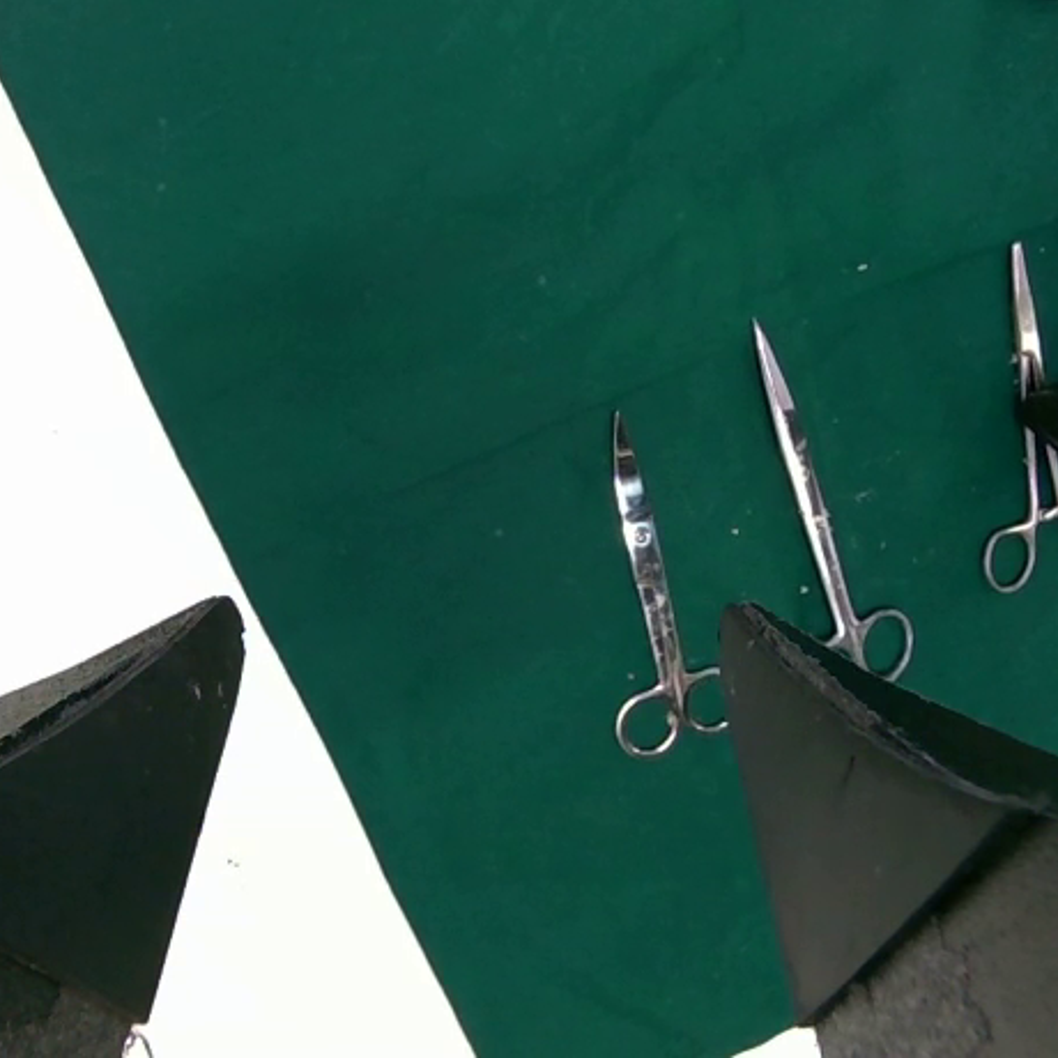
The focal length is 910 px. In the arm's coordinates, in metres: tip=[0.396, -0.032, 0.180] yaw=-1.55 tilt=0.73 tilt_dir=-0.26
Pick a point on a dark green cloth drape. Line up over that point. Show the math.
Dark green cloth drape: pixel (412, 212)
Going straight down, the gripper lands at: (389, 479)
Error right in the picture ~ 0.009 m
Error up in the picture ~ 0.085 m
Picture right, in the arm's axes = (cos(yaw), sin(yaw)) = (cos(-1.55), sin(-1.55)) = (0.021, -1.000)
Picture up, in the arm's axes = (-sin(yaw), cos(yaw)) = (1.000, 0.021)
Move = error right * picture right + error up * picture up = 0.009 * (0.021, -1.000) + 0.085 * (1.000, 0.021) = (0.085, -0.007) m
Target = tip + move = (0.396, -0.032) + (0.085, -0.007) = (0.481, -0.039) m
Length of the move = sqrt(0.085**2 + (-0.007)**2) = 0.085 m
Lined up before moving (within 0.02 m)? 0.085 >= 0.02, so no
